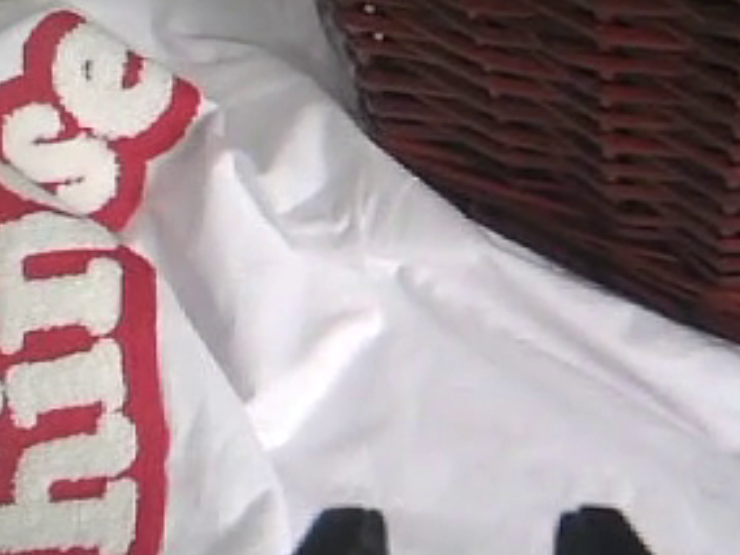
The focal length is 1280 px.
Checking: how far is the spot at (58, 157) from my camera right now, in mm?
About 510 mm.
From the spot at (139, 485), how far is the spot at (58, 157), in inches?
It comes to 5.6 in.
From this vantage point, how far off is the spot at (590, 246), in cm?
Roughly 43.3 cm.
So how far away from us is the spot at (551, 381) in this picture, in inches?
17.2 in from the camera.
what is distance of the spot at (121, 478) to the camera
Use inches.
Close to 17.5 in.
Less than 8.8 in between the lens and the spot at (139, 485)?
no
